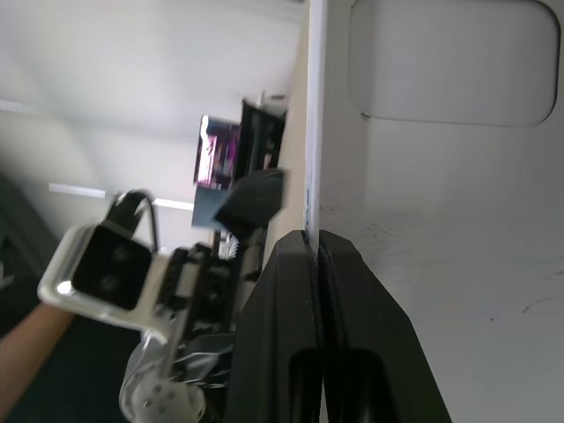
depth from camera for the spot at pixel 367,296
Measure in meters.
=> 0.067 meters or so.
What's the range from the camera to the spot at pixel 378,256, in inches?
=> Around 4.4 inches.
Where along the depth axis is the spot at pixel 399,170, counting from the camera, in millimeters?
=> 115 millimeters or so.
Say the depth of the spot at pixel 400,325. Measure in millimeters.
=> The depth is 64 millimeters.
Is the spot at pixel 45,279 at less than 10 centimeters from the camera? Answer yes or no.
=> No
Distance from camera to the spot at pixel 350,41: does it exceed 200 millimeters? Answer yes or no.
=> No
